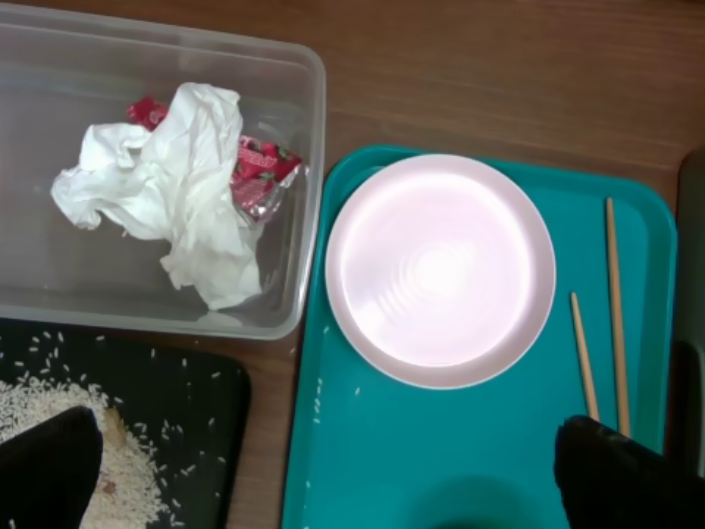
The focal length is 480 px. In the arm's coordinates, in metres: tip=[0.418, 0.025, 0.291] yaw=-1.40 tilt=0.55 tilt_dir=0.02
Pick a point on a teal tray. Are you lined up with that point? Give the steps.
Teal tray: pixel (414, 457)
Spot straight below the gripper: (295, 337)
Gap right in the image ≈ 0.099 m
Gap up in the image ≈ -0.096 m
Image right, in the arm's axes = (cos(yaw), sin(yaw)) = (cos(-1.40), sin(-1.40)) = (0.170, -0.985)
Image up, in the arm's axes = (-sin(yaw), cos(yaw)) = (0.985, 0.170)
Move = gap right × image right + gap up × image up = 0.099 × (0.170, -0.985) + (-0.096) × (0.985, 0.170) = (-0.078, -0.114) m
Target = tip + move = (0.418, 0.025) + (-0.078, -0.114) = (0.340, -0.089) m
Distance to move = √((-0.078)² + (-0.114)²) = 0.138 m
Lined up (within 0.02 m)? 0.138 ≥ 0.02, so no
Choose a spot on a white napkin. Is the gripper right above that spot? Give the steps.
White napkin: pixel (150, 178)
Spot straight below the gripper: (295, 337)
Gap right in the image ≈ -0.108 m
Gap up in the image ≈ 0.116 m
Image right, in the arm's axes = (cos(yaw), sin(yaw)) = (cos(-1.40), sin(-1.40)) = (0.170, -0.985)
Image up, in the arm's axes = (-sin(yaw), cos(yaw)) = (0.985, 0.170)
Move = gap right × image right + gap up × image up = -0.108 × (0.170, -0.985) + 0.116 × (0.985, 0.170) = (0.096, 0.126) m
Target = tip + move = (0.418, 0.025) + (0.096, 0.126) = (0.514, 0.151) m
Distance to move = √(0.096² + 0.126²) = 0.158 m
Lined up (within 0.02 m)? 0.158 ≥ 0.02, so no
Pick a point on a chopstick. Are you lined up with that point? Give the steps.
Chopstick: pixel (611, 218)
Spot straight below the gripper: (295, 337)
Gap right in the image ≈ 0.273 m
Gap up in the image ≈ 0.104 m
Image right, in the arm's axes = (cos(yaw), sin(yaw)) = (cos(-1.40), sin(-1.40)) = (0.170, -0.985)
Image up, in the arm's axes = (-sin(yaw), cos(yaw)) = (0.985, 0.170)
Move = gap right × image right + gap up × image up = 0.273 × (0.170, -0.985) + 0.104 × (0.985, 0.170) = (0.149, -0.251) m
Target = tip + move = (0.418, 0.025) + (0.149, -0.251) = (0.567, -0.226) m
Distance to move = √(0.149² + (-0.251)²) = 0.292 m
Lined up (within 0.02 m)? 0.292 ≥ 0.02, so no
